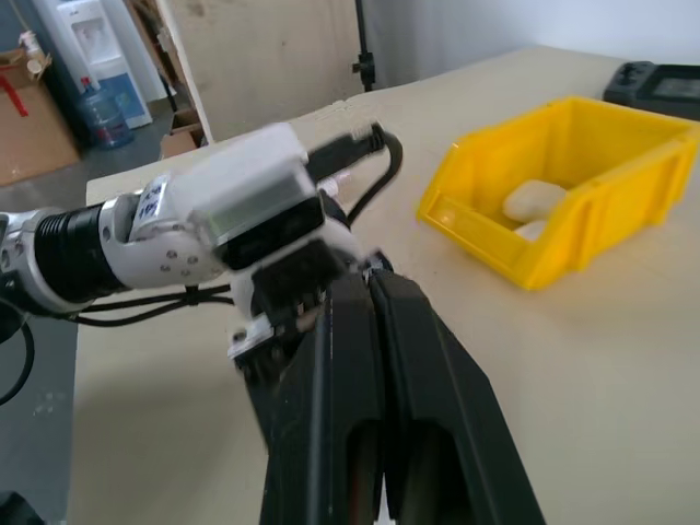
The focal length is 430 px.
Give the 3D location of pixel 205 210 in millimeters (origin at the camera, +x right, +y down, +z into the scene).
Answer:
(-58, -22, 180)

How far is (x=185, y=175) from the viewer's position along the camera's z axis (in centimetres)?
19.9

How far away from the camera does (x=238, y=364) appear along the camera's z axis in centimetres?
17.4

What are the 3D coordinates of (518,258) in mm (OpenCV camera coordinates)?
(122, -3, 299)

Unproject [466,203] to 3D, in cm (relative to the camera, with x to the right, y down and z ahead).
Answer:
(10.8, -5.1, 37.7)

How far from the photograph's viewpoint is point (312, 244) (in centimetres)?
18.7

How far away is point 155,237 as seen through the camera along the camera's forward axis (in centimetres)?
22.5

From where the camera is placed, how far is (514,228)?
1.216 feet

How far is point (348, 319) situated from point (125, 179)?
2.085 ft

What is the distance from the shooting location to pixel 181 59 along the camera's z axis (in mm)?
927

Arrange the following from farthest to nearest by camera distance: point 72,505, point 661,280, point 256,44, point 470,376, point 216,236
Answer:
point 256,44
point 661,280
point 72,505
point 216,236
point 470,376

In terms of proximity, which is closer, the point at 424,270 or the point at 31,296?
the point at 31,296

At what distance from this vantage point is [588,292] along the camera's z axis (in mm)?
309

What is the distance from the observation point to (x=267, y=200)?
0.173 meters

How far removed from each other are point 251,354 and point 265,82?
0.964 meters

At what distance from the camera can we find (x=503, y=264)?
30.9cm

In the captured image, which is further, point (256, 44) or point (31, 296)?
point (256, 44)

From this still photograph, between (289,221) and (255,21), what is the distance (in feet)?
3.021

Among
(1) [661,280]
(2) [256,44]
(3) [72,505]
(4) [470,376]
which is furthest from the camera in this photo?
(2) [256,44]

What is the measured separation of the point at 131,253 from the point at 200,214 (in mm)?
76

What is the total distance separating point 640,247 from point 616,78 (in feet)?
1.103

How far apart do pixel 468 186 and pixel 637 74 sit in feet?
1.188

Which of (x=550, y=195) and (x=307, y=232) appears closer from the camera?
(x=307, y=232)
